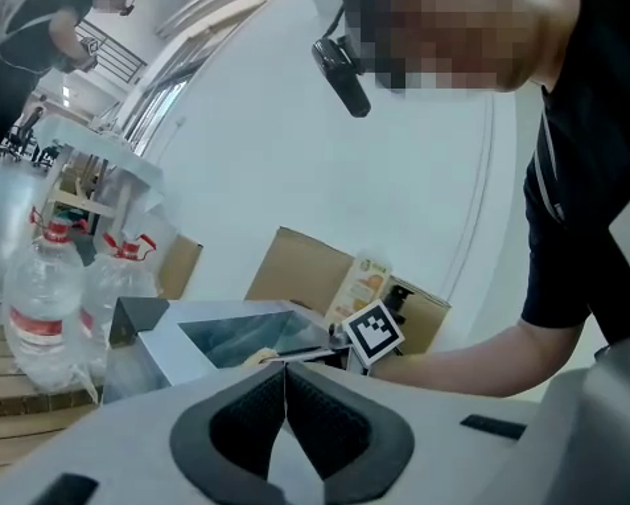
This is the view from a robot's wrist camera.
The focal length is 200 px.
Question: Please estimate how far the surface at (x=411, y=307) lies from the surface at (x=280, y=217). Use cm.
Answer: 54.7 cm.

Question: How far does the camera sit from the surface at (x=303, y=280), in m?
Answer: 0.653 m.

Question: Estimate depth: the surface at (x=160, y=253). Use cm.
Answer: 83.1 cm.

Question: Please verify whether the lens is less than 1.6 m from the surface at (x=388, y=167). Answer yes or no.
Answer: Yes.

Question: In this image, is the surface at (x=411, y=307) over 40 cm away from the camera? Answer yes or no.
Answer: Yes.

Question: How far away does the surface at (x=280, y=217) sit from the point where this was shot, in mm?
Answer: 758 mm.

